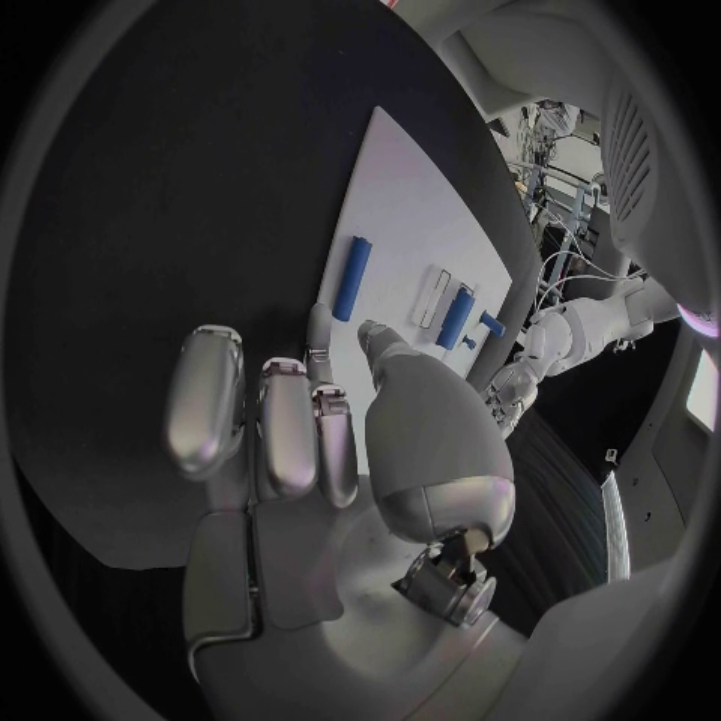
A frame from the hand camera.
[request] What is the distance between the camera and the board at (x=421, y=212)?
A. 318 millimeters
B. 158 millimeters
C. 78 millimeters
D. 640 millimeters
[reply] B
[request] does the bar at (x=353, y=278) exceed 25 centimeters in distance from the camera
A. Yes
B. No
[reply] B
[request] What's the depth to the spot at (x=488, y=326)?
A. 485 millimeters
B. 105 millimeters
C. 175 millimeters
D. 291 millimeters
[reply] D
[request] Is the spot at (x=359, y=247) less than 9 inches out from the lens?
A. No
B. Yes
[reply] B
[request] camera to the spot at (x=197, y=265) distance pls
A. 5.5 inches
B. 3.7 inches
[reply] B
